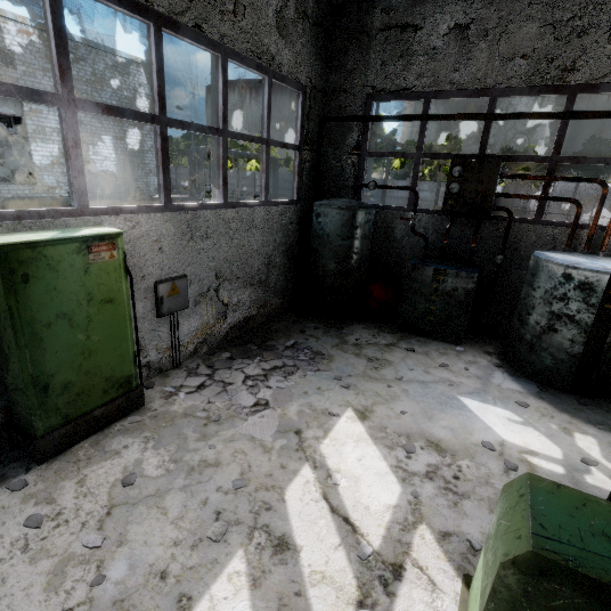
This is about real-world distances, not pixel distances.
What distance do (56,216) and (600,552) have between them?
553 cm

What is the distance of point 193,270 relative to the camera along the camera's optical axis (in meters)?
6.18

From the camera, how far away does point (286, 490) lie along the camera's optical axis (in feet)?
12.9

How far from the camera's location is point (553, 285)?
6.24 m

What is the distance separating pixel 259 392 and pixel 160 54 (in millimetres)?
4923

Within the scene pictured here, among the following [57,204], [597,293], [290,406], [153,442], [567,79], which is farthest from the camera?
[57,204]

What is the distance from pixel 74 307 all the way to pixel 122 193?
30.2m

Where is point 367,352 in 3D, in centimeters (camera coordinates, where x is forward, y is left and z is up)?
(734, -124, -95)

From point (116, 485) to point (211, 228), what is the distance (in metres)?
4.14

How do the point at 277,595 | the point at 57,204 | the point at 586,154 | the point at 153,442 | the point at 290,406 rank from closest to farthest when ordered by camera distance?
the point at 277,595
the point at 153,442
the point at 290,406
the point at 57,204
the point at 586,154

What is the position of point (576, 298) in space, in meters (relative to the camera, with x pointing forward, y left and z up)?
(5.99, -4.36, 0.11)

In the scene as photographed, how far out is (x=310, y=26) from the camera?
25.3ft

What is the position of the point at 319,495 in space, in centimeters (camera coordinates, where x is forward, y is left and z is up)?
(392, -15, -206)

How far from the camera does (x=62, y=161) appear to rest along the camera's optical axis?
25409 mm

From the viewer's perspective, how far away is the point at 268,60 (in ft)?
22.2

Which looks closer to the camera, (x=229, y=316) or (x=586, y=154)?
(x=229, y=316)

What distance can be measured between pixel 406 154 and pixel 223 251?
4833 mm

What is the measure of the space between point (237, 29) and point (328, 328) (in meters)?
5.79

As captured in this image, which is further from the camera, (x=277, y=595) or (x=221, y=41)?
(x=221, y=41)

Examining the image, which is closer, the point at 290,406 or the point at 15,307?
the point at 15,307

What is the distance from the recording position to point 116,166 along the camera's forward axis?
1143 inches

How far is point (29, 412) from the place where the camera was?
3.84 m

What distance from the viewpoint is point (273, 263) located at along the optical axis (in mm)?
8369
